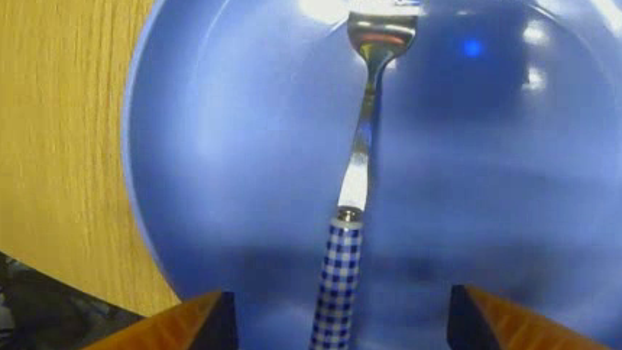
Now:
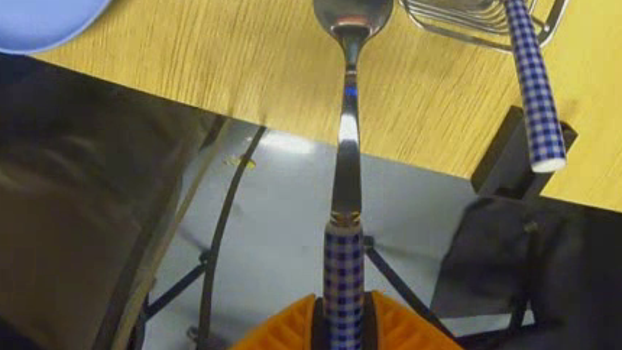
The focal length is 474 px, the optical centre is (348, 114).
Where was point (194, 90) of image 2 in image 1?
out of view
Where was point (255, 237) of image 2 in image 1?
out of view
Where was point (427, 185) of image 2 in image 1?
out of view
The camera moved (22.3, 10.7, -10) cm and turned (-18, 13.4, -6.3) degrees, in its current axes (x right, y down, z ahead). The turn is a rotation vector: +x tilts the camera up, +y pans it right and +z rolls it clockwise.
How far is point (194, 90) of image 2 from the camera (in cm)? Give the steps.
In image 1: out of view, so can't triangulate
Depth: about 31.8 cm
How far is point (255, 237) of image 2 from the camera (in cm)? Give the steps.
In image 1: out of view, so can't triangulate
Depth: about 136.3 cm
